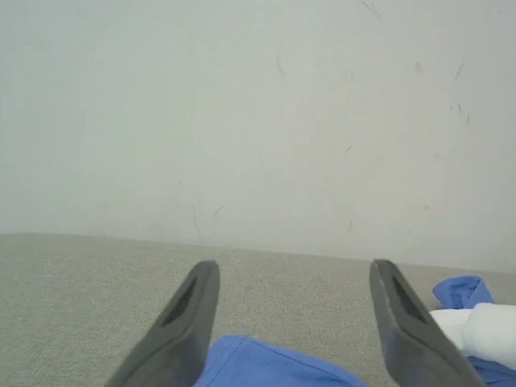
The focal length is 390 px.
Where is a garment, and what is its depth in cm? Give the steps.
Location: (461, 291)
Endpoints: (435, 296), (487, 288)
Apparent span = sqrt((487 - 435)**2 + (296 - 288)**2) = 53 px
Real span ~ 5.0 cm
Depth = focal length * real span / apparent span = 390 * 5.0 / 53 = 36.8 cm
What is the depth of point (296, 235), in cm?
67.1
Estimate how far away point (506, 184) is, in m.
0.656
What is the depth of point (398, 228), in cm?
67.7
